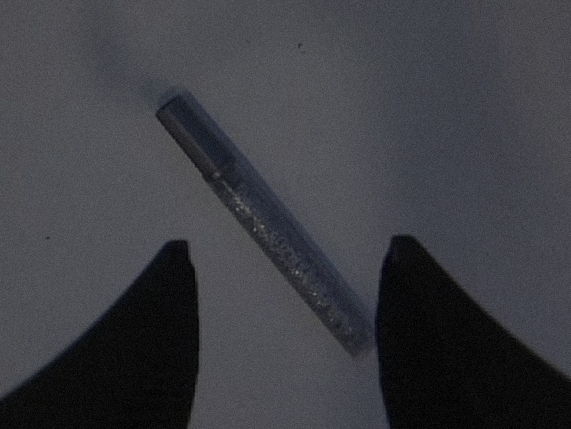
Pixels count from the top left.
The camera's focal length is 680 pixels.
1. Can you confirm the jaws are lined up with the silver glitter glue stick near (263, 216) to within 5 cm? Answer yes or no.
no
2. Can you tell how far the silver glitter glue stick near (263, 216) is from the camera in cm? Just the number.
25.4
